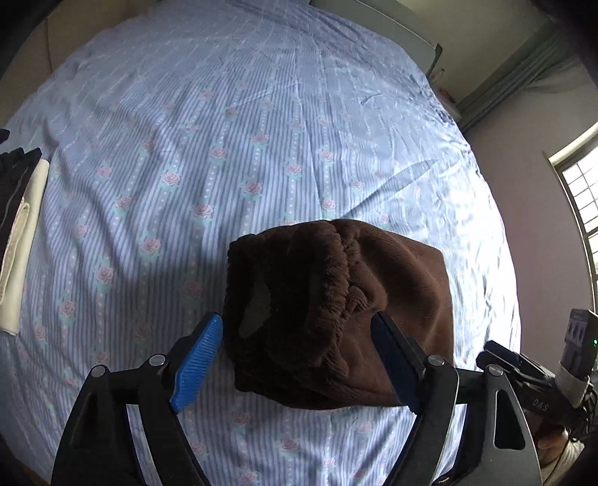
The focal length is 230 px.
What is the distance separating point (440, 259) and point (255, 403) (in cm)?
27.5

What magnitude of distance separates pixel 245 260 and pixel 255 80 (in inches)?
14.68

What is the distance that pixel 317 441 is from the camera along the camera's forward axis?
20.6cm

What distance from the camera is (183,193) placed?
0.775 ft

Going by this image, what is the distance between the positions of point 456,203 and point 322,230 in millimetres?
501

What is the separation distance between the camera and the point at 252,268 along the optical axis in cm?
17.0

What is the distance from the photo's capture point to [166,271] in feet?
0.677

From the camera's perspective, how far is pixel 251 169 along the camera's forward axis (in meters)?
0.275

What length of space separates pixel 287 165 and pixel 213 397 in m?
0.293

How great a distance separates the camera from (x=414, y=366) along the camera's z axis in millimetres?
69

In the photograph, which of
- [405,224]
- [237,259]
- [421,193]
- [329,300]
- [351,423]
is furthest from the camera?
[421,193]

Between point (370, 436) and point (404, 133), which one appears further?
point (404, 133)

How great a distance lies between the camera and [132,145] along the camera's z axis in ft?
0.747

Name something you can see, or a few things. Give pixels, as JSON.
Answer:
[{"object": "brown corduroy pants", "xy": [336, 314]}, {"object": "window", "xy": [583, 202]}]

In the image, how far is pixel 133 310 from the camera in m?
0.183

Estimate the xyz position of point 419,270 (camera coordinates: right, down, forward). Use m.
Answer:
(0.117, 0.015, 0.197)

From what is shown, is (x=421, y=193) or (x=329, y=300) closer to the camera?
(x=329, y=300)

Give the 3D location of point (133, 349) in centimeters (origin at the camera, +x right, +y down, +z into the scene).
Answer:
(-16.0, 9.3, 17.2)
